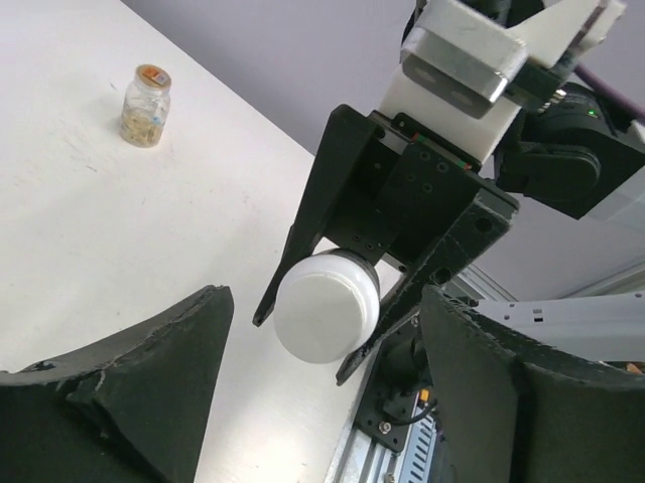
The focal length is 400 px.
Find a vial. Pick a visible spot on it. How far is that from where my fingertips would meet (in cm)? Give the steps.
Where the fingertips would meet: pixel (323, 293), depth ≈ 14.9 cm
Vial: pixel (146, 105), depth ≈ 46.5 cm
Ahead = object depth − fingertip depth = 46.5 − 14.9 = 31.6 cm
Right of the fingertips ≈ -20.9 cm
Down from the fingertips ≈ -18.5 cm
Distance = √(ahead² + right² + down²) = √(31.6² + (-20.9)² + (-18.5)²) = 42.2 cm
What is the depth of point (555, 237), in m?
0.662
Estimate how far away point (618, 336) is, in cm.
34.4
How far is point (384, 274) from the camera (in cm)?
61.0
